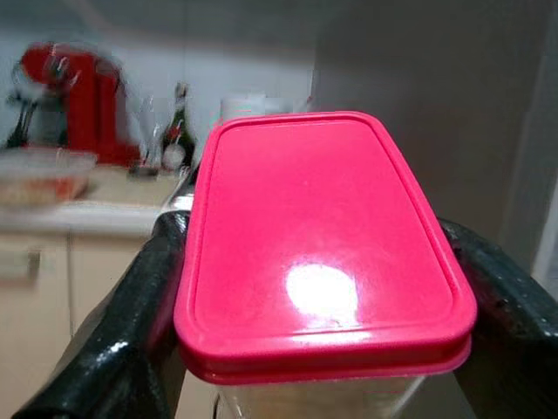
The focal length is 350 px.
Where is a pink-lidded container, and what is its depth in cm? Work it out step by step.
Pixel: (326, 297)
Endpoints: (184, 266), (457, 264)
Size in the image = √((457 − 184)² + (266 − 264)²) = 273 px
Actual size ≈ 5.4 cm
Distance = focal length × actual size / size in the image = 350 × 5.4 / 273 = 6.9 cm
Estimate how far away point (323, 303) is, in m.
0.066
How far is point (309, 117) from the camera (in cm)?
11.2
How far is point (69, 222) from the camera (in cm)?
55.0
